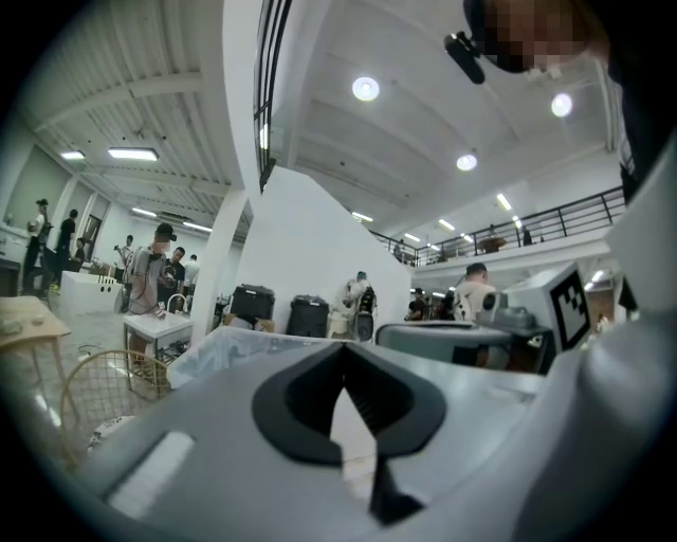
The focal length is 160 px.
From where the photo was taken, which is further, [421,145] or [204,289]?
[421,145]

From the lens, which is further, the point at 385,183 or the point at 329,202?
the point at 385,183

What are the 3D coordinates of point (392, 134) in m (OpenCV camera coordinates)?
(1.681, -4.121, 4.109)

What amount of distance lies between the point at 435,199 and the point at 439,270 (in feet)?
10.429

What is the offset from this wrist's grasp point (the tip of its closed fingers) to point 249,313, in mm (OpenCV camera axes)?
(-1223, 609, 1802)

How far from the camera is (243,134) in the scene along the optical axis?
1.275 m

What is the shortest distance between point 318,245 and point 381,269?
5.376 feet

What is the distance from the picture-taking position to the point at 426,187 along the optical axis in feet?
19.154

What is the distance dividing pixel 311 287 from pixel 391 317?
2.123 m

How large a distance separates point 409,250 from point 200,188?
7789 mm

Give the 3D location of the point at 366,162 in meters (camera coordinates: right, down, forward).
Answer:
(0.991, -3.826, 5.346)

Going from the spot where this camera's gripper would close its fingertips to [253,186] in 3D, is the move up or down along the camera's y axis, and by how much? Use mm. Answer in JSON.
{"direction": "up", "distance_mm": 1317}

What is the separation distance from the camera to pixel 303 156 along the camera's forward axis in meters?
5.446

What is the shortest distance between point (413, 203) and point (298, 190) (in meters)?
5.841

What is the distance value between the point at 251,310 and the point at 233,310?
0.805 ft

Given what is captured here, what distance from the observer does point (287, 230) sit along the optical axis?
3026 millimetres

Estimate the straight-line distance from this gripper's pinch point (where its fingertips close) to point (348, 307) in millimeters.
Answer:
3288

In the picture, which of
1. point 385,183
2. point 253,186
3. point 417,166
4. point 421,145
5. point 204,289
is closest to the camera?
point 204,289

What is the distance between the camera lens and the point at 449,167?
4598 millimetres

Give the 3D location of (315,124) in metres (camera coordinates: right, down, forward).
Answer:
(-0.782, -4.505, 4.118)

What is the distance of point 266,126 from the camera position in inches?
84.29

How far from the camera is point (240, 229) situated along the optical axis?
4.124 metres

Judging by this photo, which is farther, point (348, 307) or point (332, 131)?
point (332, 131)

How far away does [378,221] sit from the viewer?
9.006 metres

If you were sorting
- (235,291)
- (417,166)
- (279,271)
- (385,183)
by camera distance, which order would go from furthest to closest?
(385,183) → (417,166) → (279,271) → (235,291)

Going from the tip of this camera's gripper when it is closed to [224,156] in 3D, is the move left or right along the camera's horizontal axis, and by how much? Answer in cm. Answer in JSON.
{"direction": "left", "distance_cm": 130.2}

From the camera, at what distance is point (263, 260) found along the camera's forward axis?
2.768 metres
